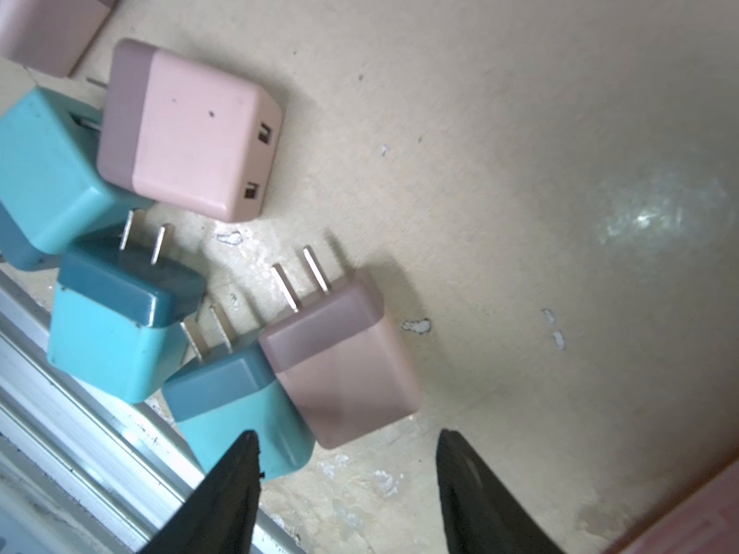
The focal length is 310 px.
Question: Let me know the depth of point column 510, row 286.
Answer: Close to 0.119 meters.

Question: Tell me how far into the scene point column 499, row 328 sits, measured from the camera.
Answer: Around 0.122 meters.

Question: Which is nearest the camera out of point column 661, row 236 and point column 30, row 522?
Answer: Point column 661, row 236 is nearer the lens.

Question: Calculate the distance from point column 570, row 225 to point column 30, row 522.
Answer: The distance is about 0.270 meters.

